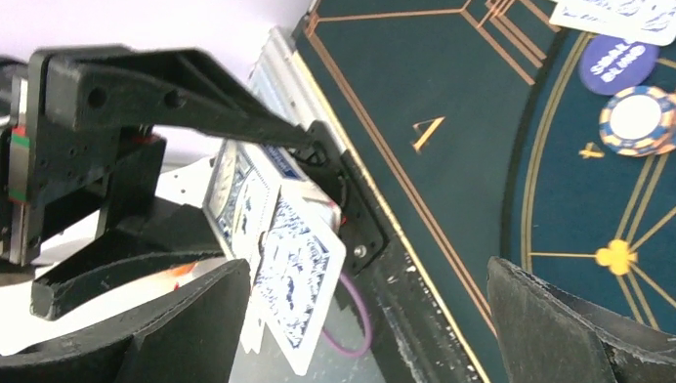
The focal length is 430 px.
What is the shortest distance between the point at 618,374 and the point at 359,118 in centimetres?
45.4

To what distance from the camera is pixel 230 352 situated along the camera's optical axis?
0.129 metres

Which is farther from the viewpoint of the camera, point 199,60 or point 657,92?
point 657,92

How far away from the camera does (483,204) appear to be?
0.366m

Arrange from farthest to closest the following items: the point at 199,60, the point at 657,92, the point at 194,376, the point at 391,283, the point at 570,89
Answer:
1. the point at 391,283
2. the point at 570,89
3. the point at 657,92
4. the point at 199,60
5. the point at 194,376

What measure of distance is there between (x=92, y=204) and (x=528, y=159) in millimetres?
299

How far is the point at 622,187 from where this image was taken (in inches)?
10.91

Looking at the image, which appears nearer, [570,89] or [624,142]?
[624,142]

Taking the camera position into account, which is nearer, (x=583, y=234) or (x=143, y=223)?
(x=143, y=223)

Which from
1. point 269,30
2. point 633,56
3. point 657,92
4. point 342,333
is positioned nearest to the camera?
point 657,92

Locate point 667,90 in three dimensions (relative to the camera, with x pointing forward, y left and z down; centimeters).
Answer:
(25.9, -21.2, -6.5)

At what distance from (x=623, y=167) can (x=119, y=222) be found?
317 mm

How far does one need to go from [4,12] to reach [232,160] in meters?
0.461

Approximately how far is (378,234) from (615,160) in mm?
242

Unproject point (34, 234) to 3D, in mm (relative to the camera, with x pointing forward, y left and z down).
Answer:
(181, 124, 18)

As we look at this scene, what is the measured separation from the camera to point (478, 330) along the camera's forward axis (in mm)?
366

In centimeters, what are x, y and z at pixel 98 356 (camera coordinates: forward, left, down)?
(7.0, 3.9, 2.7)

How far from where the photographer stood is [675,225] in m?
0.252

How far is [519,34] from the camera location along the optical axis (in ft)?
1.137

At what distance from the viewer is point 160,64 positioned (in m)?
0.207

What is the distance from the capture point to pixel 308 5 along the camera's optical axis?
636 millimetres

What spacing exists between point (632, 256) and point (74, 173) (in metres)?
0.324

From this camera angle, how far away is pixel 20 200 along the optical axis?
16.8cm
